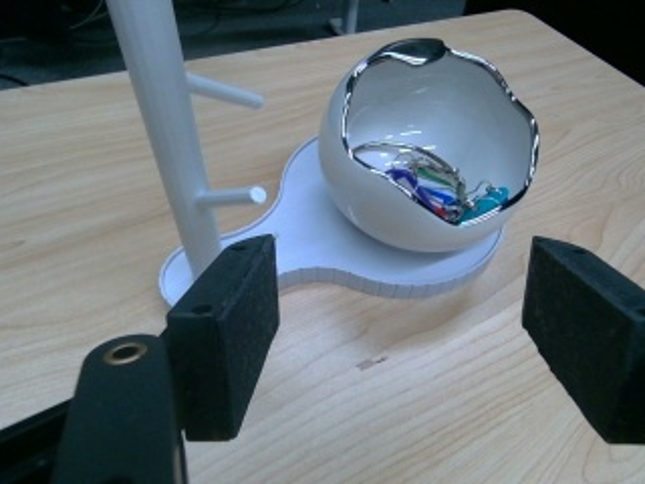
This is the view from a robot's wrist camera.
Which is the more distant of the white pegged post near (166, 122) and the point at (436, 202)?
point at (436, 202)
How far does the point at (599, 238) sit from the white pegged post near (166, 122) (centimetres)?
31.8
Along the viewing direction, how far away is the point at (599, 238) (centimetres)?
32.5
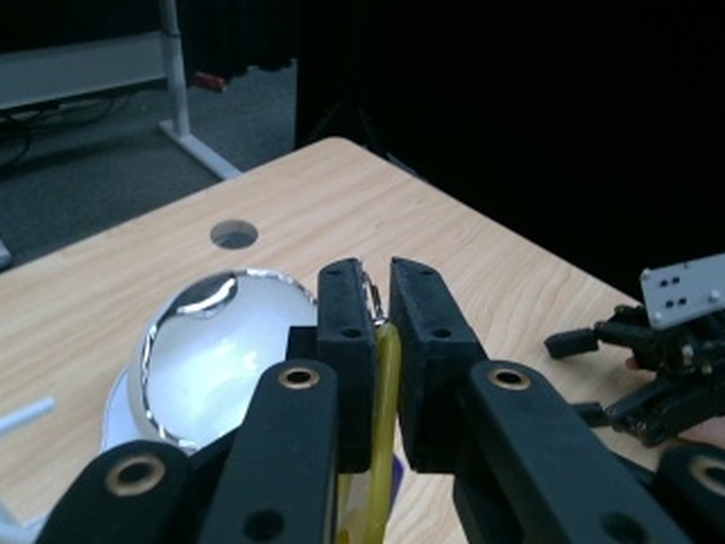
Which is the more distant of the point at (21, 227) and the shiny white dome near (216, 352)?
point at (21, 227)
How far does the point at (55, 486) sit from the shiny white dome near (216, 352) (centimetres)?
13.2
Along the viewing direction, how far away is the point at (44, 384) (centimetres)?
35.1
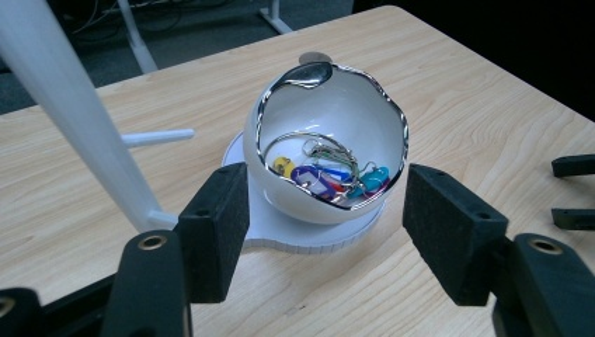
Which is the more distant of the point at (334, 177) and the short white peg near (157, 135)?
point at (334, 177)
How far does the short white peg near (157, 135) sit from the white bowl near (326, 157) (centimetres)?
16.2
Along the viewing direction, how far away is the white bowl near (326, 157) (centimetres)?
29.4
